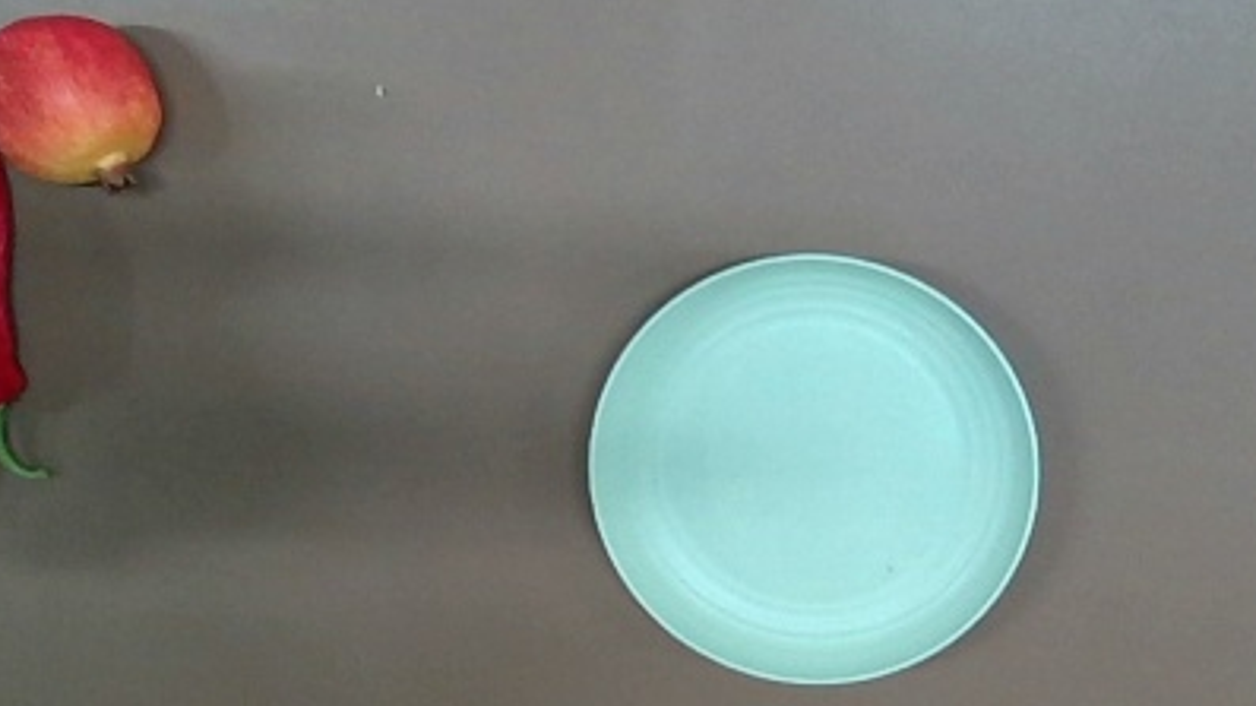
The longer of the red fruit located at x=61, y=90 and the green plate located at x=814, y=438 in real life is the green plate.
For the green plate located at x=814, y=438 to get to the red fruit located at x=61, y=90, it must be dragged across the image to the left.
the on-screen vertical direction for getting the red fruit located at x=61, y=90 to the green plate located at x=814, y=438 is down
